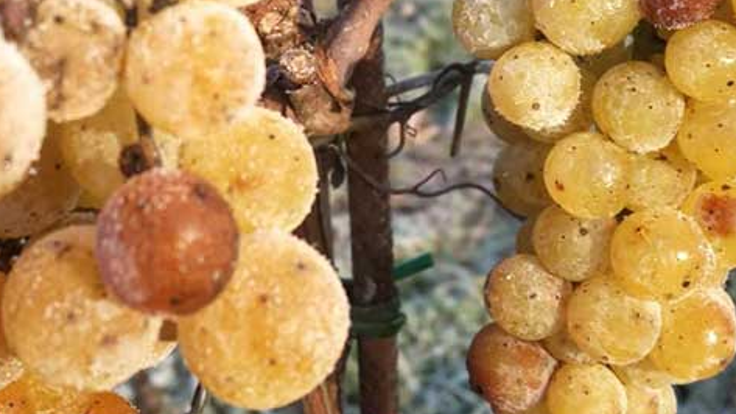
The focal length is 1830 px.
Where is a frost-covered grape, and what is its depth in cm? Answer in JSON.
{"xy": [269, 326], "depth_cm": 16.3}
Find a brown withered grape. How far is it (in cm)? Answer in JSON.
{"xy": [167, 243], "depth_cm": 15.2}
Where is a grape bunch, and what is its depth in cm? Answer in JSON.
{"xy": [16, 175], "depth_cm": 15.4}
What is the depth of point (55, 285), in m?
0.163
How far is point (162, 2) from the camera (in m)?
0.164
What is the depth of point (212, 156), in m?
0.174
